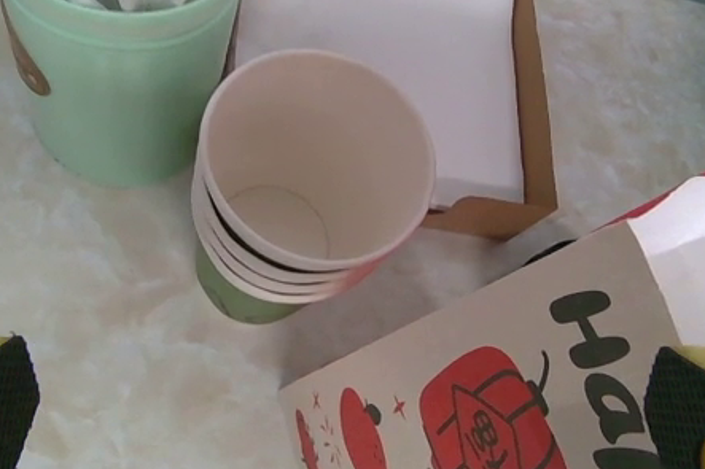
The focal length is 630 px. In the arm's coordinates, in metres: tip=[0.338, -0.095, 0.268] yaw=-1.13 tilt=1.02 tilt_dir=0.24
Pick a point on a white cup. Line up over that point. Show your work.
White cup: pixel (317, 156)
Going straight down, the gripper lands at: (175, 466)
Error right in the image ≈ 0.040 m
Error up in the image ≈ 0.129 m
Image right, in the arm's axes = (cos(yaw), sin(yaw)) = (cos(-1.13), sin(-1.13)) = (0.427, -0.904)
Image up, in the arm's axes = (-sin(yaw), cos(yaw)) = (0.904, 0.427)
Move = error right × image right + error up × image up = 0.040 × (0.427, -0.904) + 0.129 × (0.904, 0.427) = (0.134, 0.019) m
Goal = tip + move = (0.338, -0.095) + (0.134, 0.019) = (0.472, -0.076) m
Distance to move = √(0.134² + 0.019²) = 0.135 m
Lined up before moving (within 0.02 m)? 0.135 ≥ 0.02, so no
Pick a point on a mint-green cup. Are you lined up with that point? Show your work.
Mint-green cup: pixel (121, 83)
Going straight down, the gripper lands at: (175, 466)
Error right in the image ≈ -0.052 m
Error up in the image ≈ 0.142 m
Image right, in the arm's axes = (cos(yaw), sin(yaw)) = (cos(-1.13), sin(-1.13)) = (0.427, -0.904)
Image up, in the arm's axes = (-sin(yaw), cos(yaw)) = (0.904, 0.427)
Move = error right × image right + error up × image up = -0.052 × (0.427, -0.904) + 0.142 × (0.904, 0.427) = (0.106, 0.108) m
Goal = tip + move = (0.338, -0.095) + (0.106, 0.108) = (0.444, 0.013) m
Distance to move = √(0.106² + 0.108²) = 0.151 m
Lined up (within 0.02 m)? 0.151 ≥ 0.02, so no
